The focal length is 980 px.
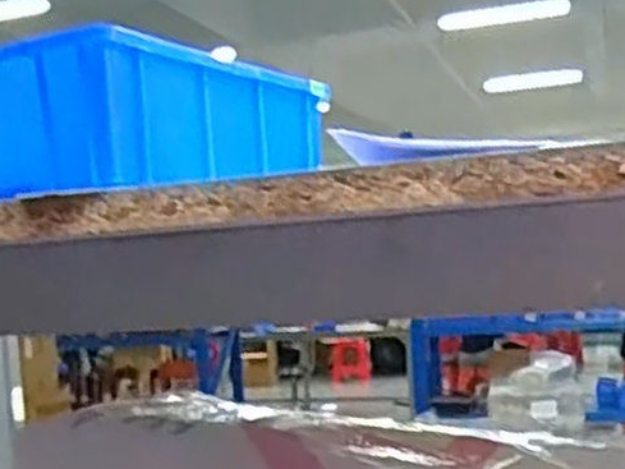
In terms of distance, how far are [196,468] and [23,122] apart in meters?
0.19

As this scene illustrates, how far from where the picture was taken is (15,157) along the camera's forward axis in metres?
0.41

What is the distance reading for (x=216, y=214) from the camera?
1.124 feet

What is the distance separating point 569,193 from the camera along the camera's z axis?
310 mm

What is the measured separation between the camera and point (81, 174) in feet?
1.31

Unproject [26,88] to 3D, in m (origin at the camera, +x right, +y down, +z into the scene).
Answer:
(-0.118, -0.059, 0.406)

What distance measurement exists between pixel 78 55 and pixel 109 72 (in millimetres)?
14

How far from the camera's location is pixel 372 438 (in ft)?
1.65

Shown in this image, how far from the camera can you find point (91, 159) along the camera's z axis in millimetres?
398

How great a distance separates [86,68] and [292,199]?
116mm

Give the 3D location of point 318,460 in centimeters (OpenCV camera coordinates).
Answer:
(0.3, 11.4, 48.2)

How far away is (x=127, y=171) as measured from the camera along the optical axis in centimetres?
40.1

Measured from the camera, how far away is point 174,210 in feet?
1.13

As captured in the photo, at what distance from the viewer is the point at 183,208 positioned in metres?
0.34

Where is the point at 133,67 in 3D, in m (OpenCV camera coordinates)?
(-0.073, -0.067, 0.405)

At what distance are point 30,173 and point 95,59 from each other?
5.7 centimetres

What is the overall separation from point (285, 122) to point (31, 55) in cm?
14.9
